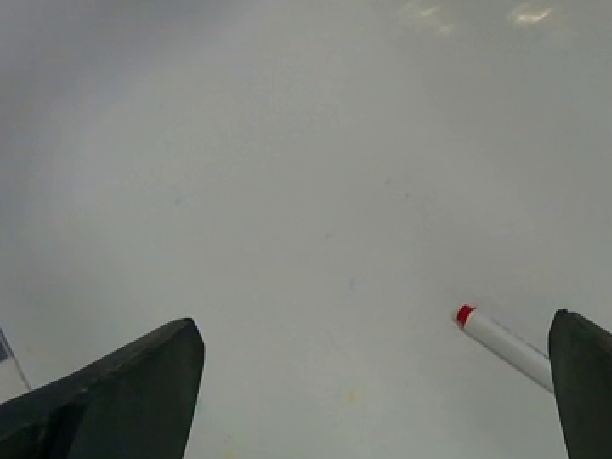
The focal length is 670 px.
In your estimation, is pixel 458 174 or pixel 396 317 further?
pixel 458 174

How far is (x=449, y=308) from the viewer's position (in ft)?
1.17

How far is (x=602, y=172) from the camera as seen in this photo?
36.9cm

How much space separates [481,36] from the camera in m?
0.44

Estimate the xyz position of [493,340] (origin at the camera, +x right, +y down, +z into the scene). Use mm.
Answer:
(97, 58, 337)

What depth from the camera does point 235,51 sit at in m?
0.49

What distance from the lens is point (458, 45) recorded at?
0.44m

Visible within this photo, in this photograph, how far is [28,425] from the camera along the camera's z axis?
0.09m

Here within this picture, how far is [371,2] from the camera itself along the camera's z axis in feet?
1.58

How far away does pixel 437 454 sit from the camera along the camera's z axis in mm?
324

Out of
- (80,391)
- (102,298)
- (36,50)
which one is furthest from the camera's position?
(36,50)

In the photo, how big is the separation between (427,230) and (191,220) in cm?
14.9

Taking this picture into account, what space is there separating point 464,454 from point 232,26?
0.34 metres

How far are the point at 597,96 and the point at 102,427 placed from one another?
0.37 m

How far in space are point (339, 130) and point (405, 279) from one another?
0.381 ft

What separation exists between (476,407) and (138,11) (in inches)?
15.60

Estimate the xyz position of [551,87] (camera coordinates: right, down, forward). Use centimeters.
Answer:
(15.4, -8.9, 40.6)

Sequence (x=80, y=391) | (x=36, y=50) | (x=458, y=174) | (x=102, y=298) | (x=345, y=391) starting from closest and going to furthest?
(x=80, y=391) < (x=345, y=391) < (x=458, y=174) < (x=102, y=298) < (x=36, y=50)

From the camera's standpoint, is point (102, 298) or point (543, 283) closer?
point (543, 283)

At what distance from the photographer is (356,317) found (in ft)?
1.22

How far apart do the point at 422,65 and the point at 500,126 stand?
0.239 feet

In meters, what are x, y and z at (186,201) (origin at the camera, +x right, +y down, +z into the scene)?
(-0.074, -0.018, 0.442)

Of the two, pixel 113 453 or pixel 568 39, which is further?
pixel 568 39
